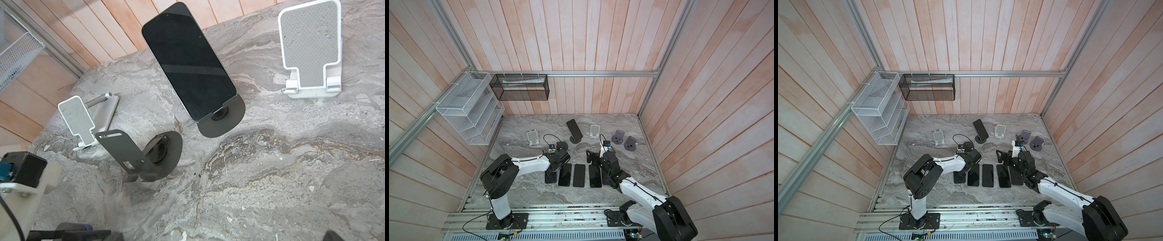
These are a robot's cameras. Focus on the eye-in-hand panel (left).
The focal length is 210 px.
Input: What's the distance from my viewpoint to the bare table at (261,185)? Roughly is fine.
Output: about 24 cm
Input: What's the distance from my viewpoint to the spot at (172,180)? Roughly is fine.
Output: about 31 cm
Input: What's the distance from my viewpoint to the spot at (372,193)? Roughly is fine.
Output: about 17 cm
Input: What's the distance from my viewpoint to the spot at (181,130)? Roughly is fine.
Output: about 36 cm
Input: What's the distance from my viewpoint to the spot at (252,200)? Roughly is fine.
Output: about 23 cm
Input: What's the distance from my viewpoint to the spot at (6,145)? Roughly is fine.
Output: about 68 cm
